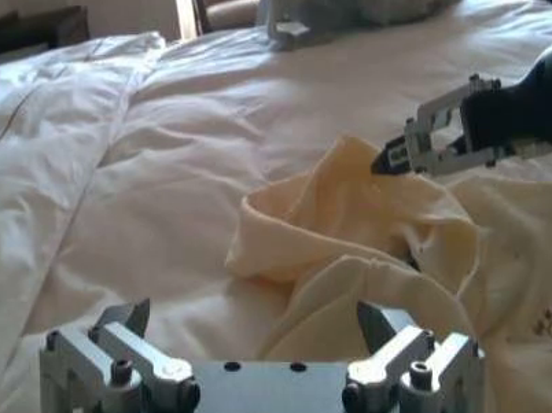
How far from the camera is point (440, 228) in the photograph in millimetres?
401

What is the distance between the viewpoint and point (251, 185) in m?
0.58

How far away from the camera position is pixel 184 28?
314.8 centimetres

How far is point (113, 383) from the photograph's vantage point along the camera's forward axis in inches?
4.57

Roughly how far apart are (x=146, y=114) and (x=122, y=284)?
16.62 inches

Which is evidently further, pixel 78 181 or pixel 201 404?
pixel 78 181

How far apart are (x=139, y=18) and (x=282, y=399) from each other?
321.7cm

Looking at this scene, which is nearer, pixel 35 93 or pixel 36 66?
pixel 35 93

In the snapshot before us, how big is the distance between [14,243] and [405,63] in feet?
2.39

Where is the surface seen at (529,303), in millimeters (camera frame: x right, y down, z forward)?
(189, 54, 356)

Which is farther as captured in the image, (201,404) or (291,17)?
(291,17)

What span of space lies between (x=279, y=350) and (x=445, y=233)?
6.54 inches

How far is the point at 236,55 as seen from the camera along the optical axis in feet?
3.84

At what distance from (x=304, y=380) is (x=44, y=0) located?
3306 millimetres

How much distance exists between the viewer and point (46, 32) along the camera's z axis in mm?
2259

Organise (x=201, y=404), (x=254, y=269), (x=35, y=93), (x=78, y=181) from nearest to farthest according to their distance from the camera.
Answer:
(x=201, y=404) < (x=254, y=269) < (x=78, y=181) < (x=35, y=93)

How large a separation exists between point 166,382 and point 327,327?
0.23 meters

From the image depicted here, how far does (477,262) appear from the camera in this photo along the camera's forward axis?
36.8 cm

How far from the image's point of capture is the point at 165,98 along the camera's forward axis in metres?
0.96

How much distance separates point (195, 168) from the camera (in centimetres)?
61.5

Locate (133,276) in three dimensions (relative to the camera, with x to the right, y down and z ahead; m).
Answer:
(-0.157, 0.057, 0.483)

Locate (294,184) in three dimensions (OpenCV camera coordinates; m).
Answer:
(0.021, -0.021, 0.532)

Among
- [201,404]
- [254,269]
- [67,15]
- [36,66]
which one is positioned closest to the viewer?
[201,404]
